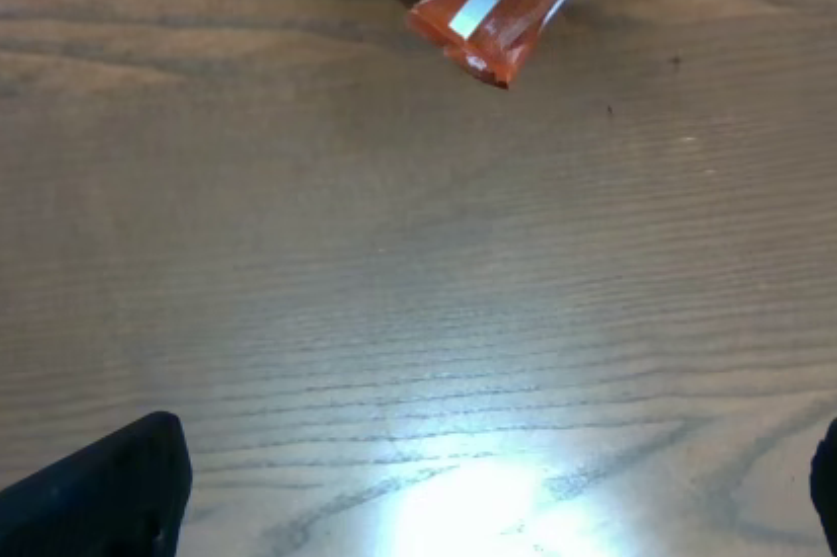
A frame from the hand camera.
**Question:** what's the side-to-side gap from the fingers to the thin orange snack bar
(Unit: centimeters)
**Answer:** Approximately 0.6 cm left.

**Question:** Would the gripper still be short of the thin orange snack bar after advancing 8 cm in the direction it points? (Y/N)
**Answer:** Y

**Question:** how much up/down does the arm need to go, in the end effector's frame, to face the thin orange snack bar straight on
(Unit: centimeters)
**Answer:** Shift 3.0 cm up to line up.

